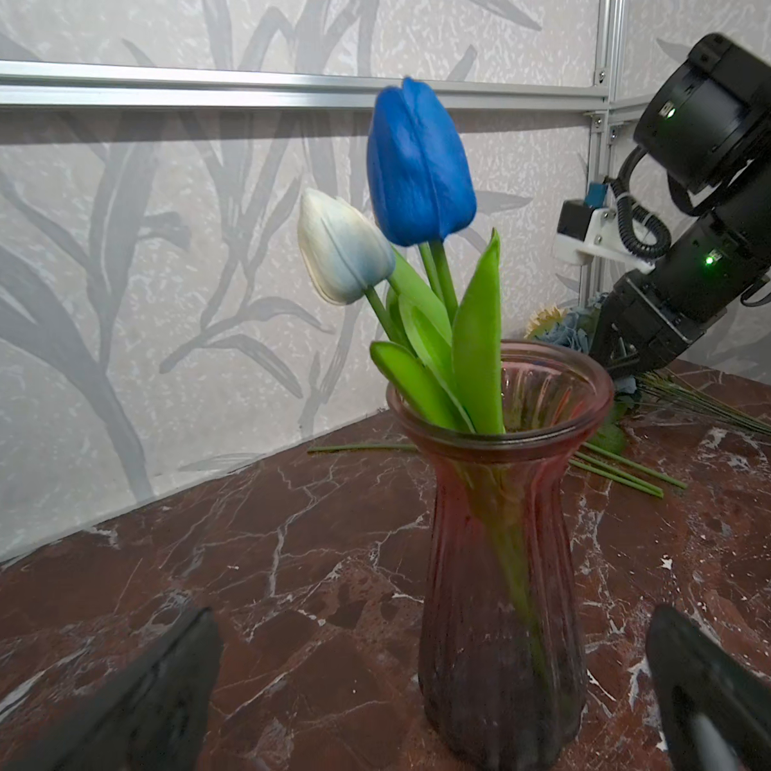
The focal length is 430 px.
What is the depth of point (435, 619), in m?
0.232
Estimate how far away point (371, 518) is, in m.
0.445
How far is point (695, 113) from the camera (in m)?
0.272
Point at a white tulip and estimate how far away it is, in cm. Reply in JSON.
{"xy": [346, 250], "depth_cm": 17.0}
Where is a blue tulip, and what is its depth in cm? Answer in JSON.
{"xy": [423, 196], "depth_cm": 11.6}
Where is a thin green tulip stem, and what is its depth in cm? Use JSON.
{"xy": [444, 279], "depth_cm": 14.8}
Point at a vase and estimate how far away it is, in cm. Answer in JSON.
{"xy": [500, 656], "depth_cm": 21.6}
